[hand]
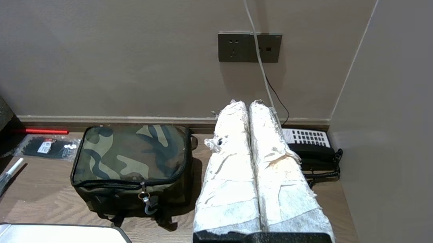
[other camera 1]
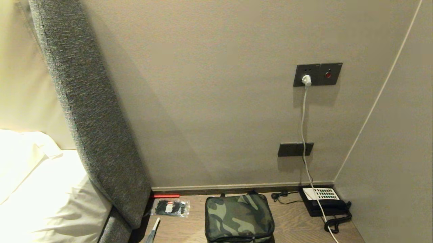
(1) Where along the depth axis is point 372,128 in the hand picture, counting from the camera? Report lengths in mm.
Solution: 655
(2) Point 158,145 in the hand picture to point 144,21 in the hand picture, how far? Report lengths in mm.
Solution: 348
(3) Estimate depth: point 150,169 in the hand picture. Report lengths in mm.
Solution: 699
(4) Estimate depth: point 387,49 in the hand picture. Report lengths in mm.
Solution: 595
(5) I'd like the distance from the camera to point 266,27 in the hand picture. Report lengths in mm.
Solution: 706
